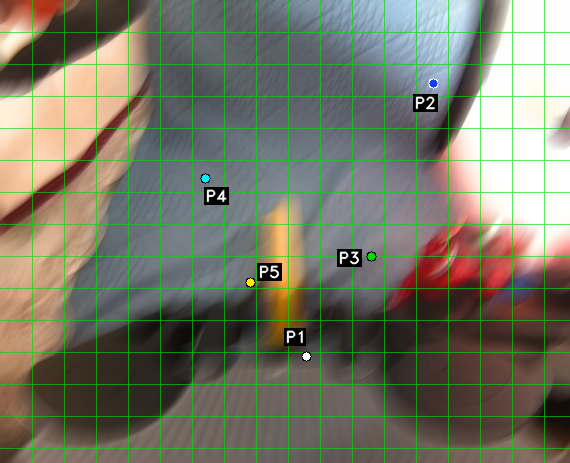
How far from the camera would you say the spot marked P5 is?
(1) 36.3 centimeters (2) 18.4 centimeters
(2)
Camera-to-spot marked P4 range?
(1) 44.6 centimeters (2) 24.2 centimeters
(2)
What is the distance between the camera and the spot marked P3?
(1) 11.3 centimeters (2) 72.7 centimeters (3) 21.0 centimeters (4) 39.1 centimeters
(3)
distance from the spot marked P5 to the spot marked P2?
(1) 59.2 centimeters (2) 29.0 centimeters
(2)
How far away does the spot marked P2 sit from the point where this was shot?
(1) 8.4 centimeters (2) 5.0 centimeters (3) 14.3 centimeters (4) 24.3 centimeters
(4)
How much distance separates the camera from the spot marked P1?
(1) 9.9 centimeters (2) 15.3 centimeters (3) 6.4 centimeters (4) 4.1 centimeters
(2)
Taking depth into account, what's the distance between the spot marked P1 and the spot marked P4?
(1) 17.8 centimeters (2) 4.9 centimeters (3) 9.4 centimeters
(1)
